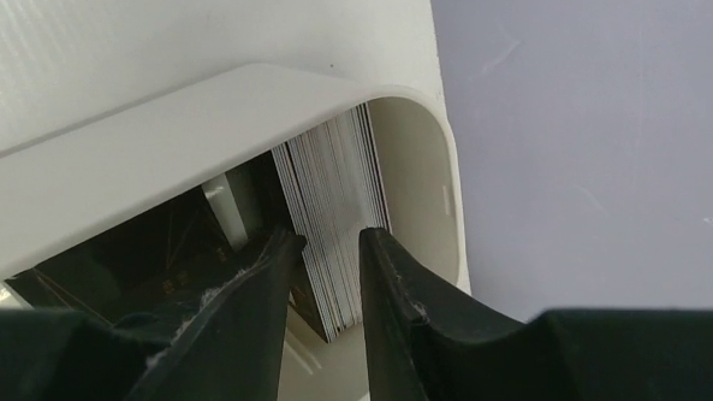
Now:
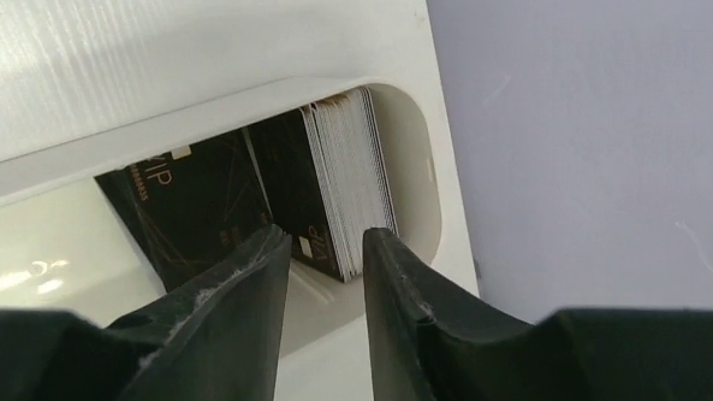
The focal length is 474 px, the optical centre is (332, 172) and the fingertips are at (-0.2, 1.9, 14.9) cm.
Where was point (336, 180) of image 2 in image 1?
[319, 219]
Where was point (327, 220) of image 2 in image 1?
[307, 272]
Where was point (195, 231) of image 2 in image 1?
[126, 288]
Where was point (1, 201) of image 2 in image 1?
out of view
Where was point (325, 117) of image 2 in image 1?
[304, 140]
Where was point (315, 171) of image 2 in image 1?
[288, 210]
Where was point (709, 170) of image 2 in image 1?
out of view
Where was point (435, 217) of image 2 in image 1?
[451, 256]
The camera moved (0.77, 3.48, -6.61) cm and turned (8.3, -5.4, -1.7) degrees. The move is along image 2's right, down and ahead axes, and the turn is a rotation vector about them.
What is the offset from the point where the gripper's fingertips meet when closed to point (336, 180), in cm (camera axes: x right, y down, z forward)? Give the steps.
Match in image 1: (319, 219)
Lens distortion: small
Corrected for the turn = (319, 219) rotated by (-8.3, 5.4, 1.7) degrees = (362, 290)
Disparity in y = 290 − 180 = 110 px
Pixels from centre = 290 − 172 = 118 px
Depth = (focal length × move down − pixels from centre × move ahead) / disparity = (474 × 3.48 − 118 × (-6.61)) / 110 = (1649.52 − (-779.98)) / 110 = 2429.5 / 110 = 22.1 cm
Right of the camera = (x − centre x) × depth / focal length = (336 − 332) × 22.1 / 474 = 0.2 cm
Down from the camera = (y − centre y) × depth / focal length = (180 − 172) × 22.1 / 474 = 0.4 cm
Offset = (right, down, depth) − fingertips = (0.2, 0.4, 22.1) − (-0.2, 1.9, 14.9) = (0.4, -1.5, 7.2) cm
If I closed now, would that point be between the fingertips? no
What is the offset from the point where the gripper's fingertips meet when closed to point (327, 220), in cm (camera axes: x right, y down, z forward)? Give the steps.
Match in image 1: (307, 272)
Lens distortion: small
Corrected for the turn = (307, 272) rotated by (-8.3, 5.4, 1.7) degrees = (348, 346)
Disparity in y = 346 − 220 = 126 px
Pixels from centre = 346 − 172 = 174 px
Depth = (focal length × move down − pixels from centre × move ahead) / disparity = (474 × 3.48 − 174 × (-6.61)) / 126 = (1649.52 − (-1150.14)) / 126 = 2799.66 / 126 = 22.2 cm
Right of the camera = (x − centre x) × depth / focal length = (327 − 332) × 22.2 / 474 = -0.2 cm
Down from the camera = (y − centre y) × depth / focal length = (220 − 172) × 22.2 / 474 = 2.2 cm
Offset = (right, down, depth) − fingertips = (-0.2, 2.2, 22.2) − (-0.2, 1.9, 14.9) = (0.0, 0.3, 7.3) cm
If I closed now, would that point be between the fingertips? no
